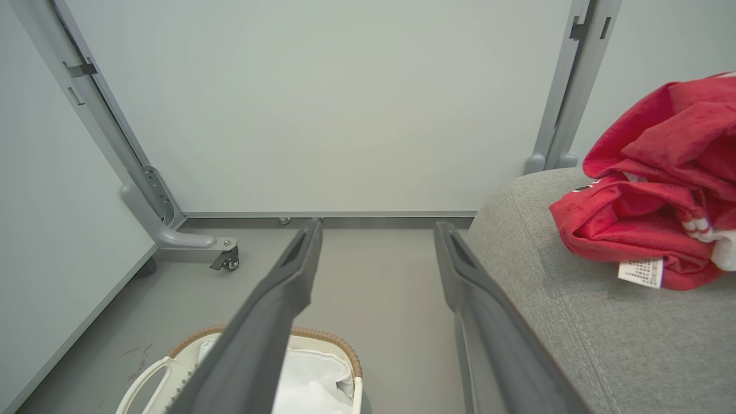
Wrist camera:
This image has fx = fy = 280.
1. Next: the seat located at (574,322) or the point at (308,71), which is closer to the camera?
the seat located at (574,322)
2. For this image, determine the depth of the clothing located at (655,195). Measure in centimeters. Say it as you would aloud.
nineteen centimetres
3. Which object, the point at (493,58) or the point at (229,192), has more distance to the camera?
the point at (229,192)
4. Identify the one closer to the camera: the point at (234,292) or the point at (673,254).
the point at (673,254)
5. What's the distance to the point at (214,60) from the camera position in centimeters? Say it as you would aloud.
fifty-six centimetres
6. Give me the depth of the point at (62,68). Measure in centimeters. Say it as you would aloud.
forty-nine centimetres
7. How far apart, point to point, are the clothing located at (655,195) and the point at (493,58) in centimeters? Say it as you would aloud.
forty-three centimetres
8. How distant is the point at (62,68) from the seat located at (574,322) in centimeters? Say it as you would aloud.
eighty-six centimetres
